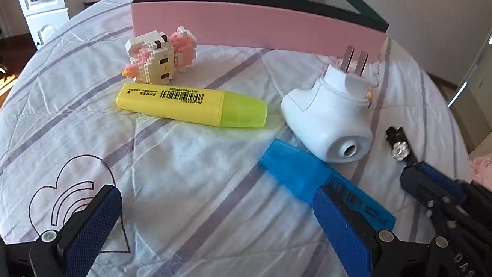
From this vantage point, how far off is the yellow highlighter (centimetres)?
The yellow highlighter sits about 14.4 cm away.
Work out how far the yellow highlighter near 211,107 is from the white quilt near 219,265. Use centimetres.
Close to 9.1 cm.
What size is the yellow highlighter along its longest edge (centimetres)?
Looks like 10.2 cm.
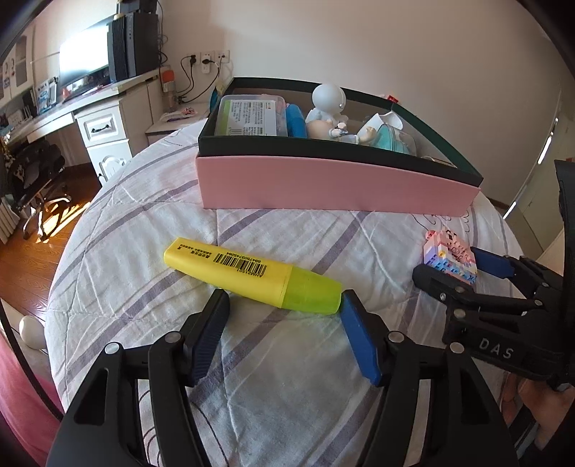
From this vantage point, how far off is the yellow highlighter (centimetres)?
The yellow highlighter sits about 10.4 cm away.
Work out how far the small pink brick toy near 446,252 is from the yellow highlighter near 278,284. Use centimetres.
Close to 12.6 cm.
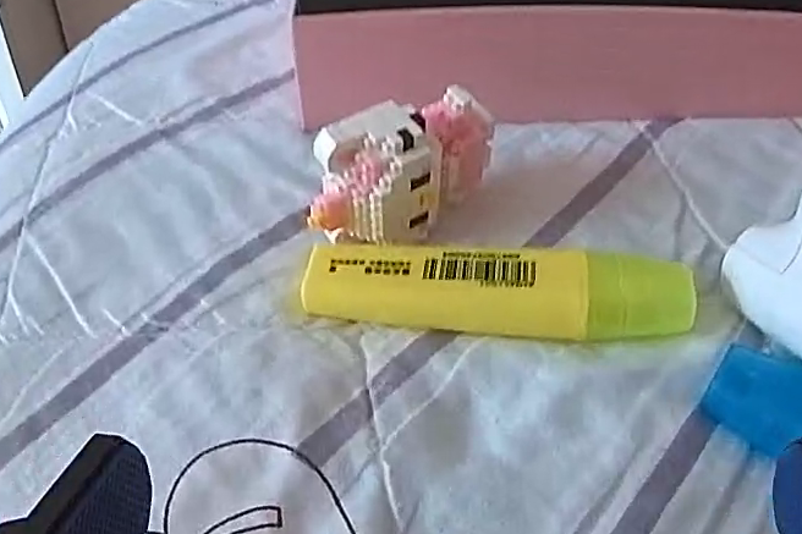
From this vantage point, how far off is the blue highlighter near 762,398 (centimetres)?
The blue highlighter near 762,398 sits about 16.1 cm away.
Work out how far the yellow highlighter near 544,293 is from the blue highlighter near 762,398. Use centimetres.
Close to 5.9 cm.
